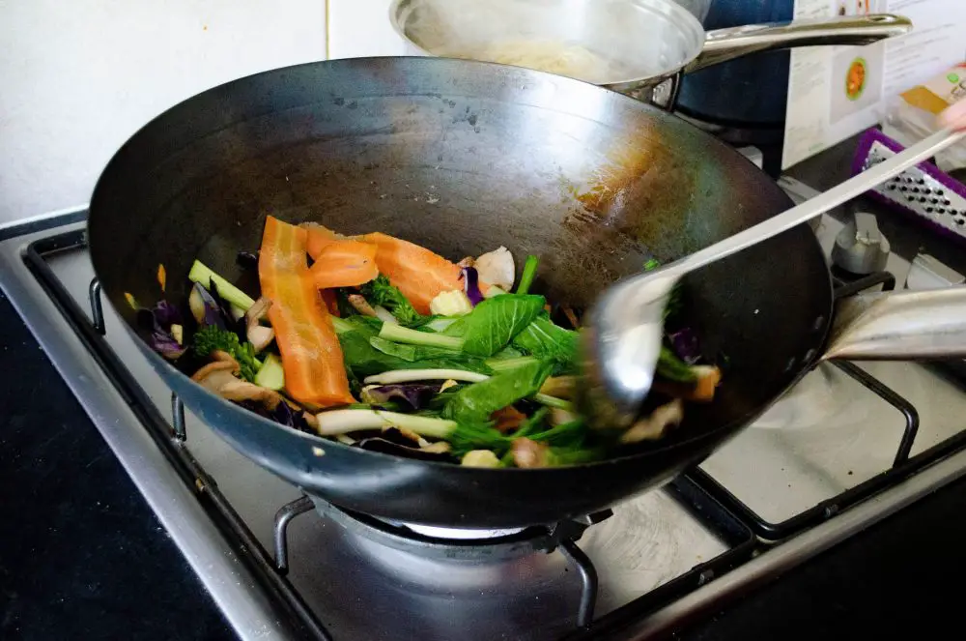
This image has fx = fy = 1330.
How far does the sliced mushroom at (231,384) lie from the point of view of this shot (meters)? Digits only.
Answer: 0.555
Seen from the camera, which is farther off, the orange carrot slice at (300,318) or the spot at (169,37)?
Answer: spot at (169,37)
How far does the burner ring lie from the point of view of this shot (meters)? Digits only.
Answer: 0.550
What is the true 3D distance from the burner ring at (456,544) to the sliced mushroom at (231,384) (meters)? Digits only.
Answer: 0.115
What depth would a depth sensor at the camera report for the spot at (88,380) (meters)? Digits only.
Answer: 0.628
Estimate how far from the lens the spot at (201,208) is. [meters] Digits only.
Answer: 0.611
